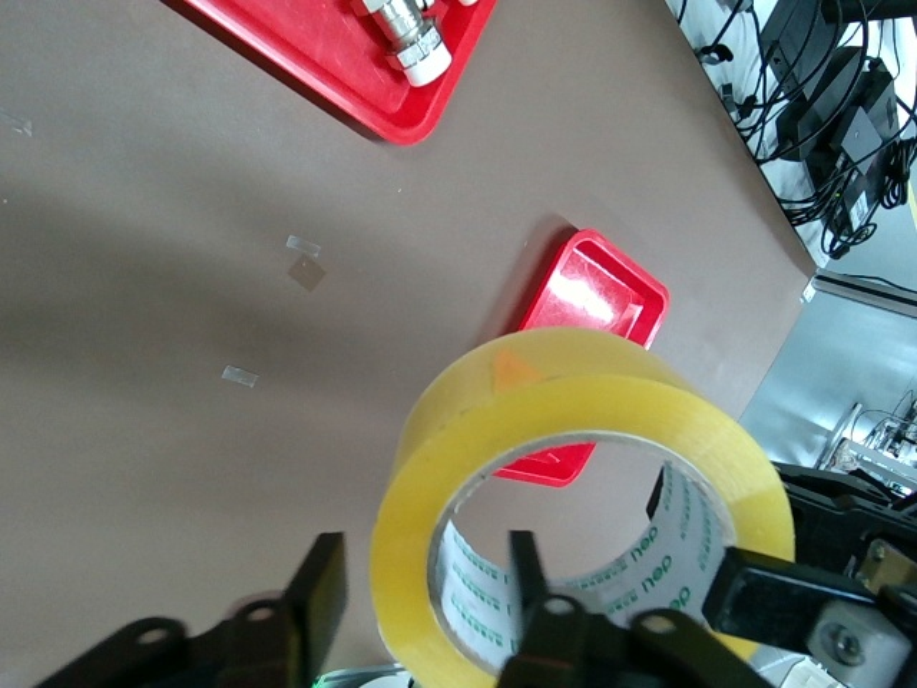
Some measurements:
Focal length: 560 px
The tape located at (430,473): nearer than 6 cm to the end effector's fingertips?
Yes.
